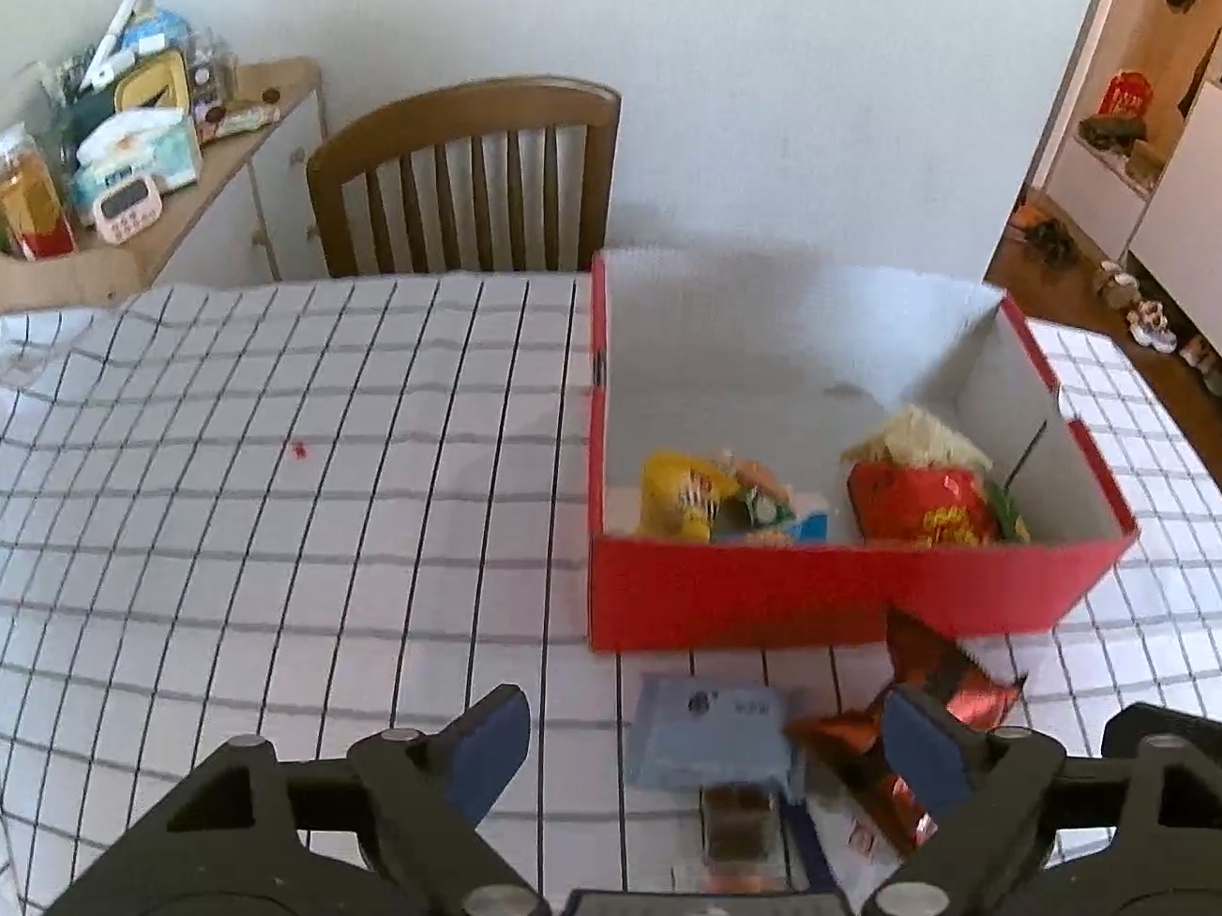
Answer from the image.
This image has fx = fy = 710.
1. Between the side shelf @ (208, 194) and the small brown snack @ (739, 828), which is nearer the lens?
The small brown snack
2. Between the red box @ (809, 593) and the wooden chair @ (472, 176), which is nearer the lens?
The red box
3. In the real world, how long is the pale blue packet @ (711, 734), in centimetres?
8.0 centimetres
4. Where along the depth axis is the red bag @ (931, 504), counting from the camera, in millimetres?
369 millimetres
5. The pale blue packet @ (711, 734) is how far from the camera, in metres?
0.322 metres
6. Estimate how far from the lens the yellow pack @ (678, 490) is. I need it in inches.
14.2 inches
